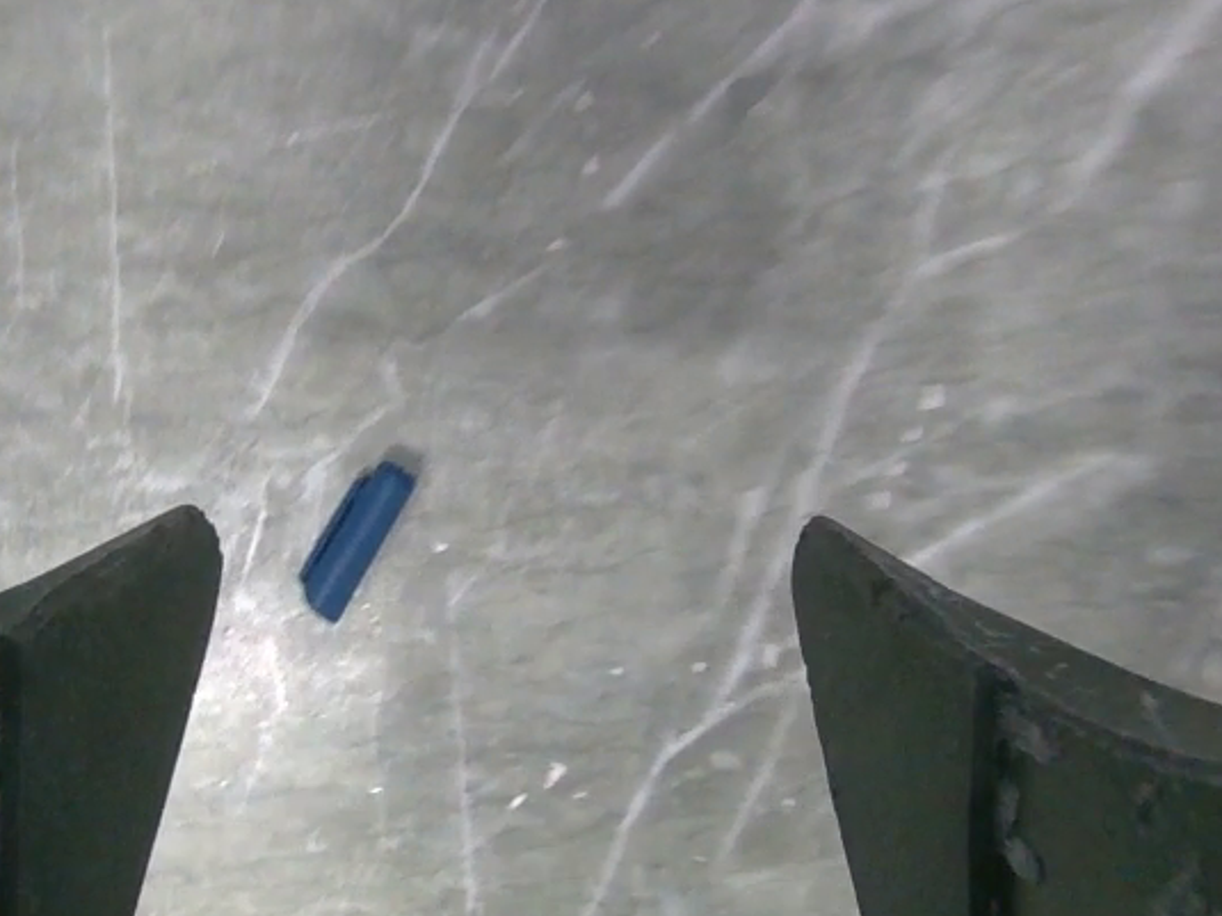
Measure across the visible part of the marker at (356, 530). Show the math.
True size ≈ 4.4 cm
Endpoints: (311, 608), (397, 462)
Size in the image = √((397 − 311)² + (608 − 462)²) = 169 px
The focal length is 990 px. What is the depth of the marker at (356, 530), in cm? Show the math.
Distance from the camera = focal length × true size / size in the image = 990 × 4.4 / 169 = 25.8 cm
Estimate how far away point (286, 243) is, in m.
0.244
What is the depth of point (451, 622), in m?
0.262
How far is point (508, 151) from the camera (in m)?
0.245
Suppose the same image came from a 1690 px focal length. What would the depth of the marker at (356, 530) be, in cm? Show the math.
Distance from the camera = focal length × true size / size in the image = 1690 × 4.4 / 169 = 44.0 cm
